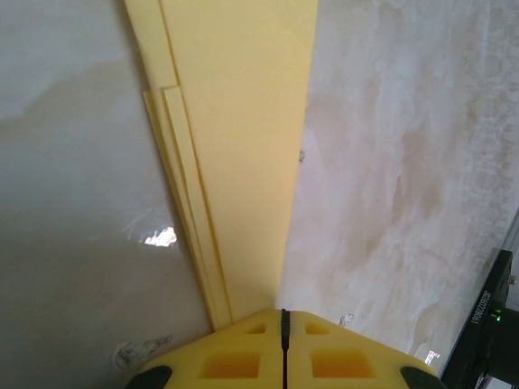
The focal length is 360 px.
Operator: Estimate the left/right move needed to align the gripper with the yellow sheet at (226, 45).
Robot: Left by 1.2 cm
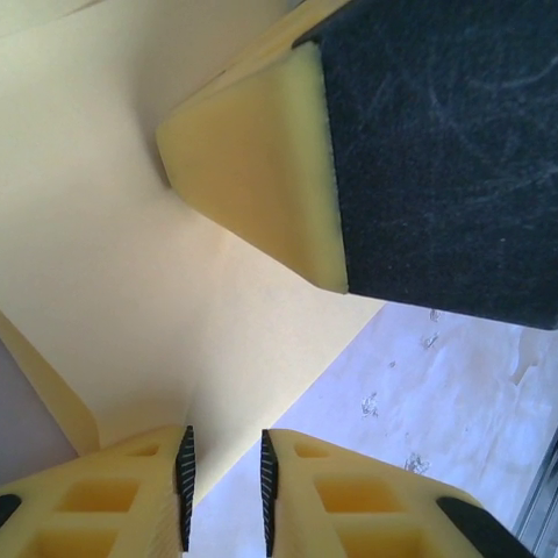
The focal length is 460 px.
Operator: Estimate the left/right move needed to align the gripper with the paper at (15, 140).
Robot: Left by 3.4 cm
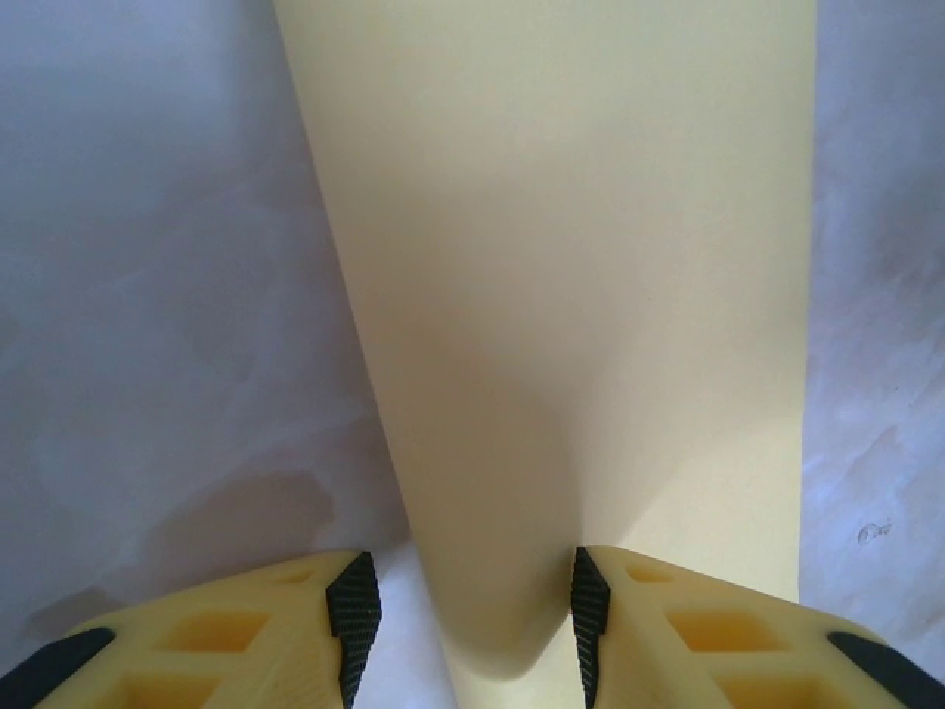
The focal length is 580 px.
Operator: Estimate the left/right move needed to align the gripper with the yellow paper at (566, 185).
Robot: Right by 1.5 cm
